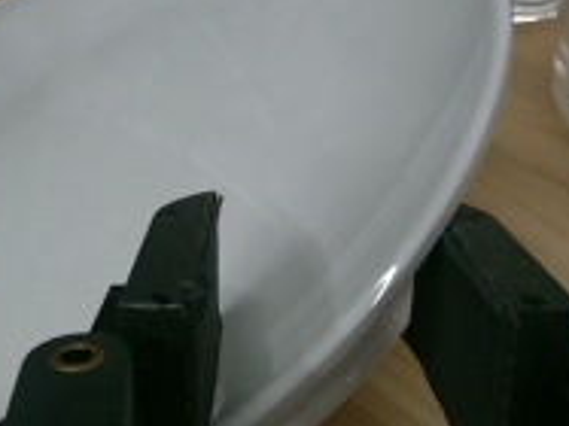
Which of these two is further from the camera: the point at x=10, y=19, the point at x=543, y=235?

point at x=10, y=19

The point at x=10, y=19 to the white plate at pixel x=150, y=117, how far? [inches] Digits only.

3.2

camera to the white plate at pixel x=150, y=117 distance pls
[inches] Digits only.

7.8

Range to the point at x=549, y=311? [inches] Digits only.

2.7

